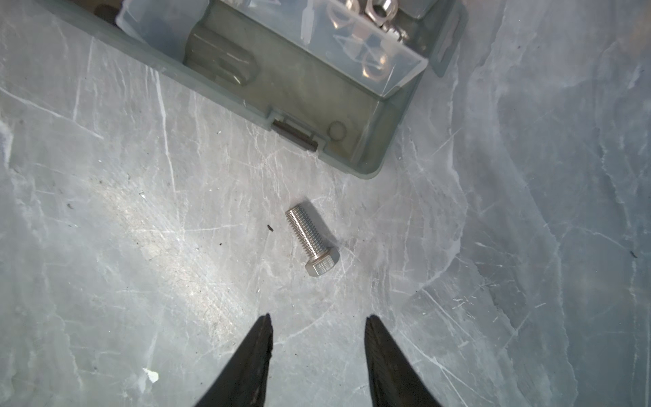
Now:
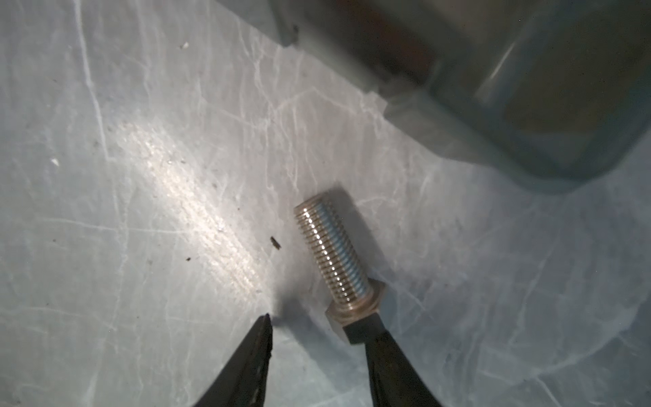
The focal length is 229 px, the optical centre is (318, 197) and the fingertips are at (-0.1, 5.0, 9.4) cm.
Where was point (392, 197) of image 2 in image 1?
[328, 196]
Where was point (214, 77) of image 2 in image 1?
[234, 145]
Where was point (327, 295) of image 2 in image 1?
[302, 255]
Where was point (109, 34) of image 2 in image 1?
[179, 129]
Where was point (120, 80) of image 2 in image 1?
[184, 150]
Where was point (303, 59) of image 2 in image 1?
[278, 135]
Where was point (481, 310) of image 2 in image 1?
[385, 252]
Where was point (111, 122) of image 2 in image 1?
[178, 172]
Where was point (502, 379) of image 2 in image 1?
[404, 293]
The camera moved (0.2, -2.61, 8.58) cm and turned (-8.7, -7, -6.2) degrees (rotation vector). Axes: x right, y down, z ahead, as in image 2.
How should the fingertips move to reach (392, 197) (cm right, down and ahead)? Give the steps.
In image 1: (328, 196)
Lens distortion: small
Without the rotation = (328, 196) rotated by (8.7, 7, 6.2) degrees = (359, 163)
Shift in y = 163 - 197 = -34 px
Pixels from centre = 163 - 197 = -34 px
Depth = (focal length * move down - pixels from centre * move ahead) / shift = (229 * (-2.61) - (-34) * 8.58) / (-34) = (-597.69 - (-291.72)) / (-34) = -305.97 / (-34) = 9.0 cm
Right of the camera = (x - centre x) * depth / focal length = (392 - 318) * 9.0 / 229 = 2.9 cm
Down from the camera = (y - centre y) * depth / focal length = (197 - 197) * 9.0 / 229 = 0.0 cm
Offset = (right, down, depth) - fingertips = (2.9, 0.0, 9.0) - (-0.1, 5.0, 9.4) = (3.0, -5.0, -0.4) cm
Between the fingers? no
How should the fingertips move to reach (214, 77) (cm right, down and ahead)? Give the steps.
In image 1: (234, 145)
Lens distortion: small
Without the rotation = (234, 145) rotated by (8.7, 7, 6.2) degrees = (269, 102)
Shift in x = 269 - 214 = 55 px
Pixels from centre = 269 - 318 = -49 px
Depth = (focal length * move right - pixels from centre * move ahead) / shift = (229 * 0.2 - (-49) * 8.58) / 55 = (45.8 - (-420.42)) / 55 = 466.22 / 55 = 8.5 cm
Right of the camera ≈ -3.8 cm
Down from the camera ≈ -4.2 cm
Offset = (right, down, depth) - fingertips = (-3.8, -4.2, 8.5) - (-0.1, 5.0, 9.4) = (-3.7, -9.2, -0.9) cm
Between the fingers? no
